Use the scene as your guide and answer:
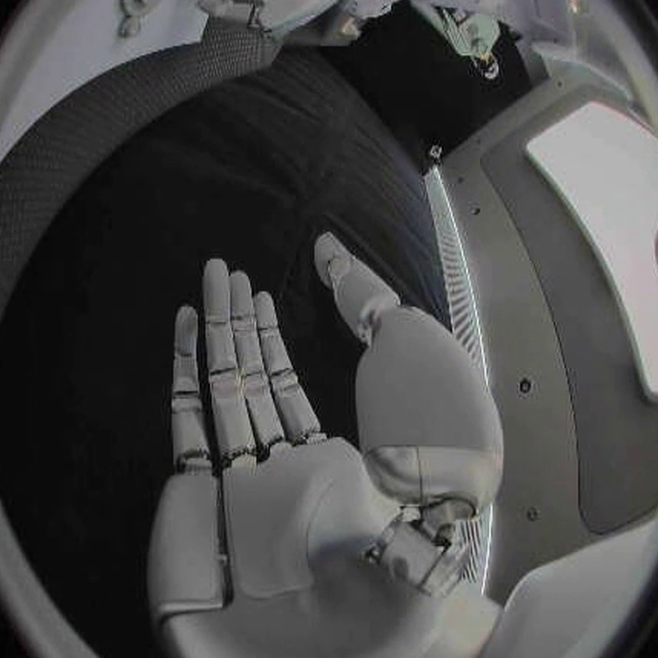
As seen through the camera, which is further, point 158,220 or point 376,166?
point 376,166

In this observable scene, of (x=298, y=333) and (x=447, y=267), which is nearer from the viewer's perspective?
(x=298, y=333)

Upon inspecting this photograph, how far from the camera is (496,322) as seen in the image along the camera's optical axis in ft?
3.817

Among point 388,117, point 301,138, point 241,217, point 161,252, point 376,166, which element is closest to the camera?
point 161,252

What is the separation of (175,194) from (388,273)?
3.126 ft

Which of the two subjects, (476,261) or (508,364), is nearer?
(508,364)

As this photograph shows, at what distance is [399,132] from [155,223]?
247.3cm

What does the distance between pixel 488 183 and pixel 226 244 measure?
2154 mm

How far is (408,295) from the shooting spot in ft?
3.680

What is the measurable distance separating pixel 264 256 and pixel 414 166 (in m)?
2.330

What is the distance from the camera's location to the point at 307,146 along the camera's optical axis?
2.741ft

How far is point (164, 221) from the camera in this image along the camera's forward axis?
0.402 meters

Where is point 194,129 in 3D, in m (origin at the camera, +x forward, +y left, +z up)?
(0.479, 0.460, 0.538)

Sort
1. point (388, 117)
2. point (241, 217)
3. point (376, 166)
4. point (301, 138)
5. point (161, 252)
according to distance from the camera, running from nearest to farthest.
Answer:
point (161, 252) → point (241, 217) → point (301, 138) → point (376, 166) → point (388, 117)

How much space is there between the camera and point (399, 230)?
1.246 meters

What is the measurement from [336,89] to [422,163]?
138.3 centimetres

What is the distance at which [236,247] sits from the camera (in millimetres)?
531

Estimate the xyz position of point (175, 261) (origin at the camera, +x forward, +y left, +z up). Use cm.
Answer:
(41.3, 37.7, 13.0)

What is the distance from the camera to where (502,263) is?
3.923 ft

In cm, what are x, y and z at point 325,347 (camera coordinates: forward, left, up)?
(64.6, 0.9, -4.6)

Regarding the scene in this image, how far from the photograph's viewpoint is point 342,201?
90.7 cm

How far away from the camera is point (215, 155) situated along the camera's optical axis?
20.64 inches

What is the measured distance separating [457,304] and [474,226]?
62.0cm
